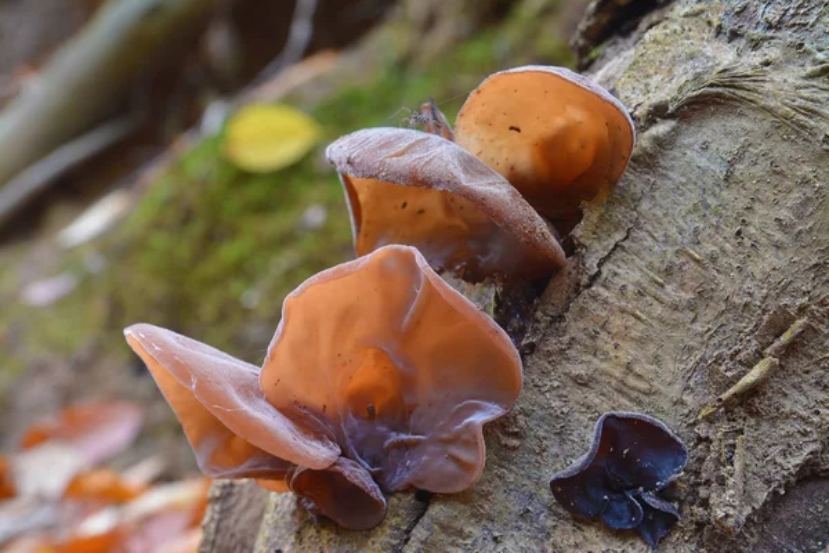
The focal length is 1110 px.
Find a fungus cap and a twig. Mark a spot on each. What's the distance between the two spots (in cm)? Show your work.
Fungus cap: at (394, 368), depth ≈ 19.3 cm
Twig: at (757, 369), depth ≈ 18.9 cm
Offset across the image ≈ 6.2 cm
Depth offset = 19.3 - 18.9 = 0.4 cm
Total distance = sqrt(offset across the image^2 + depth offset^2) = sqrt(6.2^2 + 0.4^2) = 6.2 cm
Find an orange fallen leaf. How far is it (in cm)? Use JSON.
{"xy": [90, 429], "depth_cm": 38.5}
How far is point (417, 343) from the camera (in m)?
0.191
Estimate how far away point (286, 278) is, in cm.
37.9
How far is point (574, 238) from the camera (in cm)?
20.5
